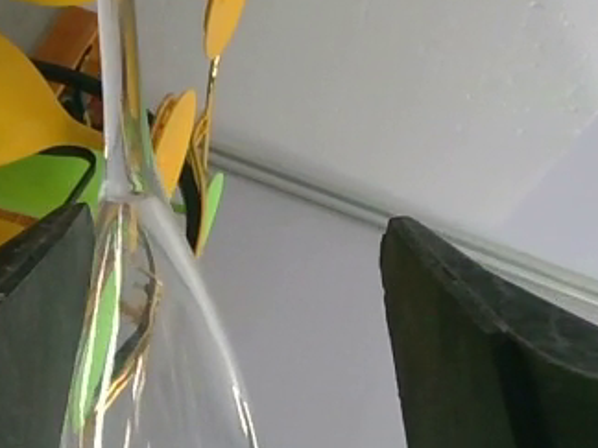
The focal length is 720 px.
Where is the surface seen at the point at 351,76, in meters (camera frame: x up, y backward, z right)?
(0.164, -0.799, 0.058)

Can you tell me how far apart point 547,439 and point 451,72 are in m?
0.706

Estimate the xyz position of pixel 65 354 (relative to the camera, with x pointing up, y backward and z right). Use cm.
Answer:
(-2.3, -12.9, -4.1)

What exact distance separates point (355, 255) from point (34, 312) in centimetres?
91.4

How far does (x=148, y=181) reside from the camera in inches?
6.07

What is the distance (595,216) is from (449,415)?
2.794 ft

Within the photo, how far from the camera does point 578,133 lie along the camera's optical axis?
0.770 metres

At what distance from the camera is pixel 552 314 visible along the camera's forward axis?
0.319 ft

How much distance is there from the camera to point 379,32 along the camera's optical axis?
0.724 meters

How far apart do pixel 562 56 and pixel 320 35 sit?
0.784 ft

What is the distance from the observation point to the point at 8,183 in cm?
54.2

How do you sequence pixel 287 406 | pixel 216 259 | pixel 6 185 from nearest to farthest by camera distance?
pixel 6 185 → pixel 287 406 → pixel 216 259

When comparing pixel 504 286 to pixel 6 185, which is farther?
pixel 6 185

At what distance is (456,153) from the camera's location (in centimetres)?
86.4

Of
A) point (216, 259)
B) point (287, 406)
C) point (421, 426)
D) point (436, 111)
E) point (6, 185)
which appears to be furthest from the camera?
point (216, 259)

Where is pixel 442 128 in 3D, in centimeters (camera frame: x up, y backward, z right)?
(11.0, -83.0, 16.2)

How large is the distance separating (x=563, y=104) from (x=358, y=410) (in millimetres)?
444

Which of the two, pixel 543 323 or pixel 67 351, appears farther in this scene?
pixel 67 351

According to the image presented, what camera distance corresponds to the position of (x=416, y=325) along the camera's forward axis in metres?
0.124

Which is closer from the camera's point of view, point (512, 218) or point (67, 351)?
point (67, 351)

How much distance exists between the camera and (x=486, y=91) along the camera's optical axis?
0.755 meters

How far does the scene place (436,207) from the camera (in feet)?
3.218

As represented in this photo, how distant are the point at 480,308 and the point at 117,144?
0.283ft
